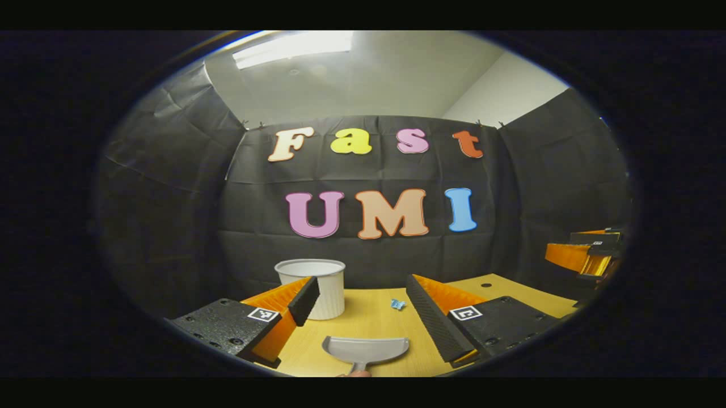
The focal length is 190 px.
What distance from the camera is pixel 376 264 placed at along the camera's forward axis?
0.60 m

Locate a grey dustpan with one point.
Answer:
(366,348)

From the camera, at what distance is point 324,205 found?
2.061ft

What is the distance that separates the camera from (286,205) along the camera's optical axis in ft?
2.06

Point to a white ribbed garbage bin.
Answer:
(330, 293)

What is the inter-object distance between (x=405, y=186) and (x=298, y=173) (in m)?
0.40

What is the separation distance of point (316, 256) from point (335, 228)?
0.14m

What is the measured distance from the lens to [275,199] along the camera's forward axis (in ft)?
2.07

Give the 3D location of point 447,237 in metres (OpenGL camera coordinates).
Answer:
(0.312, -0.127, -0.607)

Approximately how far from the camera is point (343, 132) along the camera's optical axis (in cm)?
66.4

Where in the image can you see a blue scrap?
(398, 304)

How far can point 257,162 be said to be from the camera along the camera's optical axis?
0.65 metres

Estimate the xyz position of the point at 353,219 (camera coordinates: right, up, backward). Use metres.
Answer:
(-0.030, -0.048, -0.617)

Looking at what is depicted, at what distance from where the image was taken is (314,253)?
1.991 feet

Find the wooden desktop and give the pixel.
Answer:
(371, 317)

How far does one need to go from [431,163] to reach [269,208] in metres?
0.65

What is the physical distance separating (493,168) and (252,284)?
1.18 metres

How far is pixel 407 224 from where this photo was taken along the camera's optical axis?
0.62 meters
